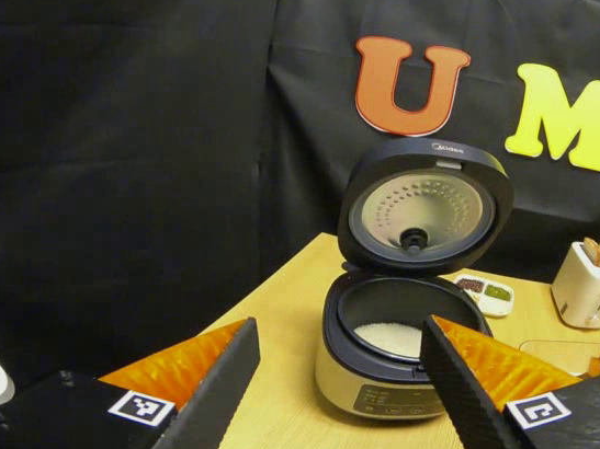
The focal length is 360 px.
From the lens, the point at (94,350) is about 75.6 centimetres away.
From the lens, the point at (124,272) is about 77.9 centimetres away.
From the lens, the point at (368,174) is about 37.3 centimetres away.
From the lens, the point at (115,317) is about 79.1 centimetres away.
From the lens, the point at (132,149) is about 68.9 centimetres away.
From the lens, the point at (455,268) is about 48.8 centimetres away.
